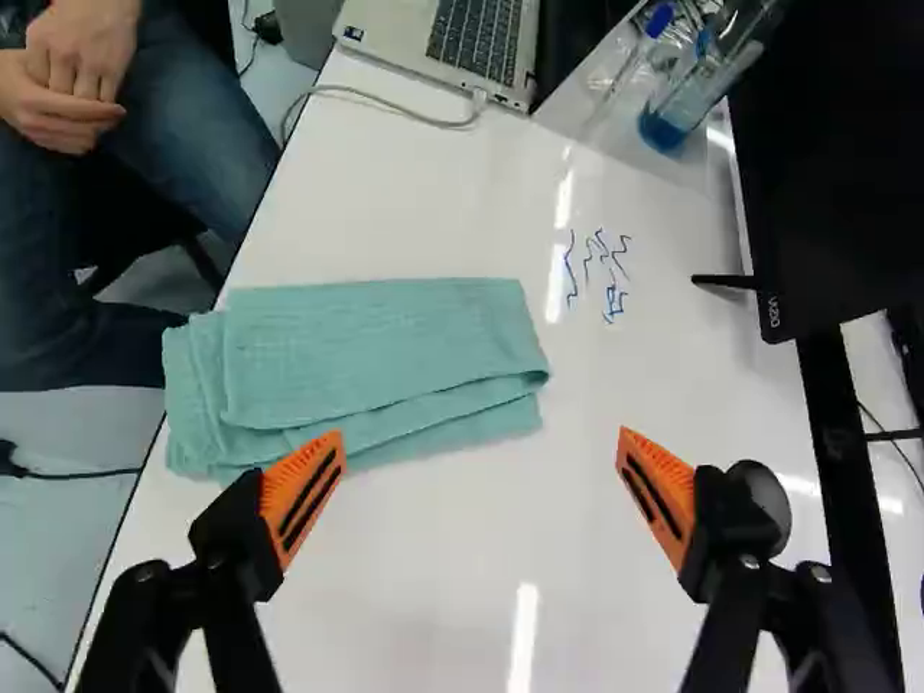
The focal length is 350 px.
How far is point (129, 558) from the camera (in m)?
0.198
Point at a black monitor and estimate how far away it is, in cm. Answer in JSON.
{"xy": [829, 107], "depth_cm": 32.2}
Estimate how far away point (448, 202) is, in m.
0.338
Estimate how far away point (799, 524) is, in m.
0.340
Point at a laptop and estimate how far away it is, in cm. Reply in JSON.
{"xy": [467, 44], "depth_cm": 39.3}
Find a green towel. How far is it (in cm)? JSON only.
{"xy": [422, 367], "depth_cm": 25.8}
